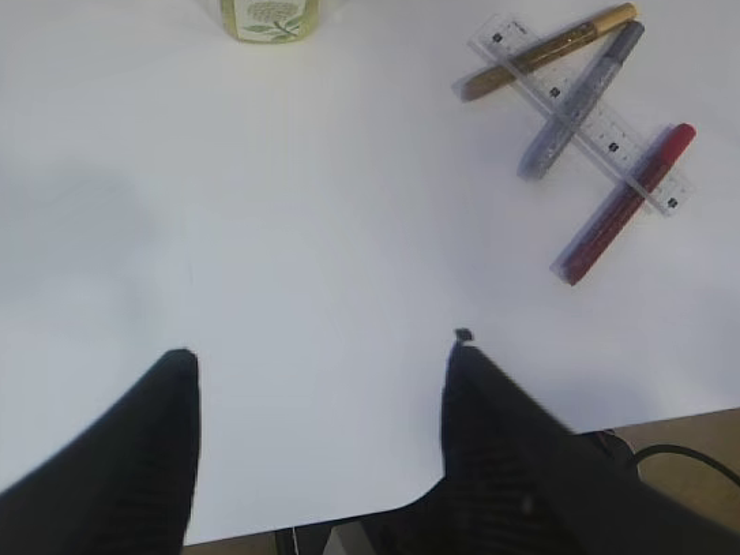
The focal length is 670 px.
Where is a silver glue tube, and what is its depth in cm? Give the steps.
Position in the image: (562, 128)
Edge pixels: (524, 178), (640, 23)
Apparent size = √((640 - 524)² + (178 - 23)²) = 194 px
Real size ≈ 13.0 cm
Distance from the camera = focal length × real size / apparent size = 670 × 13.0 / 194 = 44.9 cm
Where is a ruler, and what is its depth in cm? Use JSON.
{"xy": [613, 145], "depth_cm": 44.0}
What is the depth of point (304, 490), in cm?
39.1
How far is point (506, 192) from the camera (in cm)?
42.9
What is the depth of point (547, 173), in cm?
43.3
